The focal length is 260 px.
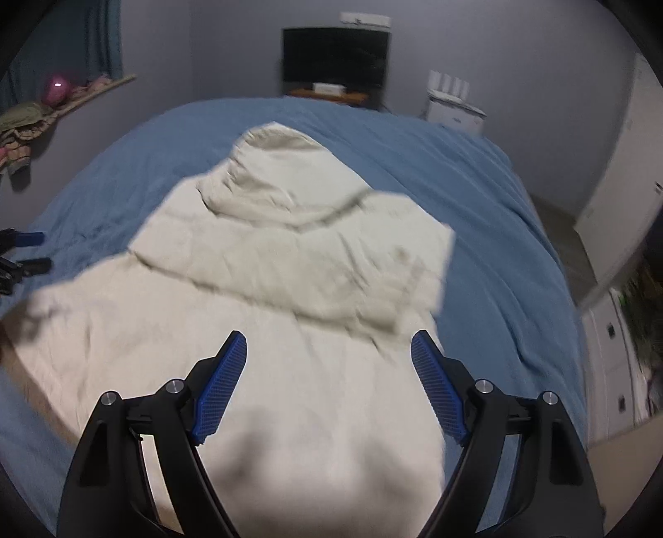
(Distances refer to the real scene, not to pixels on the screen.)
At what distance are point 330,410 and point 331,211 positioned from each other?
29.6 centimetres

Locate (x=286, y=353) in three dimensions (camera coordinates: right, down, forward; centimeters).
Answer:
(-4.7, 9.2, 26.2)

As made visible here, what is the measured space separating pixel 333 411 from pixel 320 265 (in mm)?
186

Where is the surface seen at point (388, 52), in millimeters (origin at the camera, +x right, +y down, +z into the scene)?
(354, -1332, 1123)

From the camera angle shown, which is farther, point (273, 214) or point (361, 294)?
point (273, 214)

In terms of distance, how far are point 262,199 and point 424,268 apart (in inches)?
10.78

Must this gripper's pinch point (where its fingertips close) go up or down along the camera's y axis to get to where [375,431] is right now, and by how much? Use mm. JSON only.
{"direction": "down", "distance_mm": 124}

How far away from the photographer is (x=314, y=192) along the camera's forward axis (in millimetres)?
425

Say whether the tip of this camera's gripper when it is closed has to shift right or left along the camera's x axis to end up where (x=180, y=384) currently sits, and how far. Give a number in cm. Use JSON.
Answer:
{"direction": "left", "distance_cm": 5.1}

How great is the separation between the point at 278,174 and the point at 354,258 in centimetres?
21.9

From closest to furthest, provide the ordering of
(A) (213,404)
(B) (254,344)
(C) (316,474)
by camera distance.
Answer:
(A) (213,404)
(C) (316,474)
(B) (254,344)

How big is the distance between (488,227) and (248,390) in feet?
1.611

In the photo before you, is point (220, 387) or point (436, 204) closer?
point (220, 387)

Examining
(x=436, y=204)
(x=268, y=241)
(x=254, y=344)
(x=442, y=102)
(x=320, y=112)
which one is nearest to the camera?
(x=254, y=344)

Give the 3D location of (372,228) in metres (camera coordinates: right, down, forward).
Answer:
(0.064, -0.062, 0.386)

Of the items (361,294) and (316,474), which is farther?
(361,294)

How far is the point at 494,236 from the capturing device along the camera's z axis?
423mm

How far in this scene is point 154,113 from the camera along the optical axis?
135.5 cm

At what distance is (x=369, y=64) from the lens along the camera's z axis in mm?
1207

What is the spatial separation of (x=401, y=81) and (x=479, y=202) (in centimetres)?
135.5

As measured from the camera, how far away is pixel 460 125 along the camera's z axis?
4.211 feet

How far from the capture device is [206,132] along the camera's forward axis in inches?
26.81

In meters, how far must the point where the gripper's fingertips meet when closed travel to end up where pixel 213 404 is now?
0.072

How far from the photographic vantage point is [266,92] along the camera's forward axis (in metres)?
1.587

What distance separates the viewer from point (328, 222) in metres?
0.398

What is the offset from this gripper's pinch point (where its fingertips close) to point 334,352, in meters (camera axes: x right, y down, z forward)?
(0.003, 0.056, 0.140)

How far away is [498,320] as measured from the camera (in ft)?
1.075
